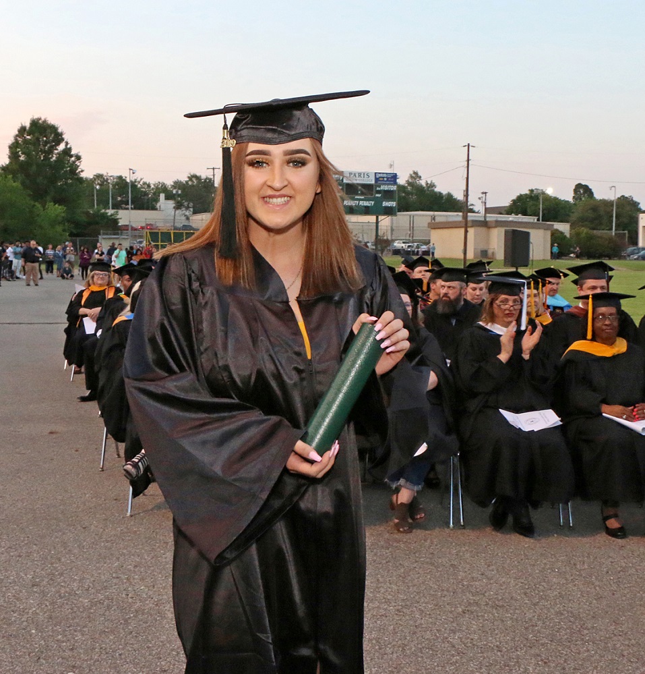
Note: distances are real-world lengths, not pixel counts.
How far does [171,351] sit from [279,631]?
77 centimetres

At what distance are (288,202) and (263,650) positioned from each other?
1.16 meters

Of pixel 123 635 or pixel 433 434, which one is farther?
pixel 433 434

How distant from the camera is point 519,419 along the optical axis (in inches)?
249

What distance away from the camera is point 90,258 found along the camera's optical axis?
151ft

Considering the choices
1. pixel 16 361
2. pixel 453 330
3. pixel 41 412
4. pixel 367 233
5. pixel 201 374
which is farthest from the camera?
pixel 367 233

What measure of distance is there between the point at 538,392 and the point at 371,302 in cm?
447

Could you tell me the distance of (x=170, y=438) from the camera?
2.10m

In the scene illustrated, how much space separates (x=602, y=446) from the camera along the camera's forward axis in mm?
6180

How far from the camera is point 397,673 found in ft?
12.6

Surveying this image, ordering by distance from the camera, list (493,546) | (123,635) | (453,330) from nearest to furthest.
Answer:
(123,635), (493,546), (453,330)

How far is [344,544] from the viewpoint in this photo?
7.43 feet

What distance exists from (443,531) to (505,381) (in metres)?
1.26

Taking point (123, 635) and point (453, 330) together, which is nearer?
point (123, 635)

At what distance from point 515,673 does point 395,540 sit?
6.38 feet

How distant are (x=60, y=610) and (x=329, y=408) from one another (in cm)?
297

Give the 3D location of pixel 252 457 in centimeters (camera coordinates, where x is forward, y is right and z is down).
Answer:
(207, -17, 29)

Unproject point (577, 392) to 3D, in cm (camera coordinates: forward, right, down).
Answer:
(655, 194, 43)

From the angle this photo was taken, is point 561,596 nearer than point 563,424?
Yes

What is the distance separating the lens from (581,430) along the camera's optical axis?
21.0 feet

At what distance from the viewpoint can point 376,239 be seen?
165 feet

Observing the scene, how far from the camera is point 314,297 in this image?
2.31 metres

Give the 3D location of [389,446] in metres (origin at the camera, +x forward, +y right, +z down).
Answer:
(2.37, 0.19, 0.30)
